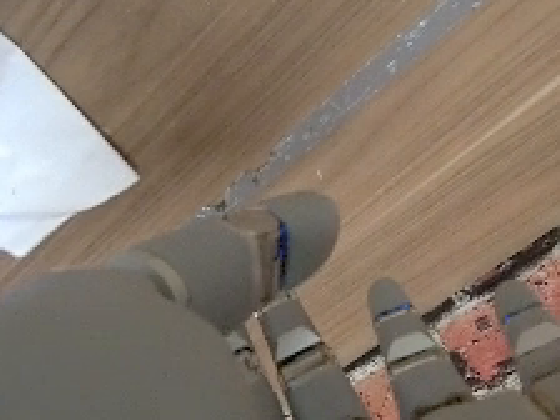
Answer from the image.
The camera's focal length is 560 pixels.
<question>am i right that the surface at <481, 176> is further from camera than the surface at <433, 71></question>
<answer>yes</answer>
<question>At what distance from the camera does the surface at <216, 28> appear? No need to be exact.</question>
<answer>22 cm</answer>
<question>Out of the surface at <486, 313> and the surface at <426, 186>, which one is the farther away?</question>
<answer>the surface at <486, 313></answer>
